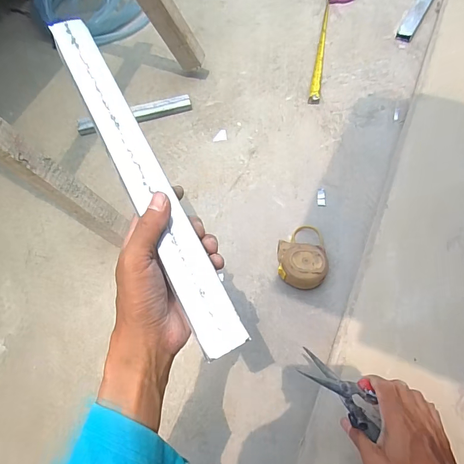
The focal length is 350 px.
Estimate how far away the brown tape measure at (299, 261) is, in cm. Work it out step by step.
Edge pixels: (302, 225), (303, 290)
True span ≈ 10.7 cm
Span in the image = √((303 − 302)² + (290 − 225)²) = 65 px
Distance from the camera = focal length × true span ÷ span in the image = 350 × 10.7 ÷ 65 = 57.6 cm
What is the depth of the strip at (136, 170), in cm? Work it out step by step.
Edge pixels: (64, 20), (230, 352)
True span ≈ 32.4 cm
Span in the image = √((230 − 64)² + (352 − 20)²) = 371 px
Distance from the camera = focal length × true span ÷ span in the image = 350 × 32.4 ÷ 371 = 30.6 cm
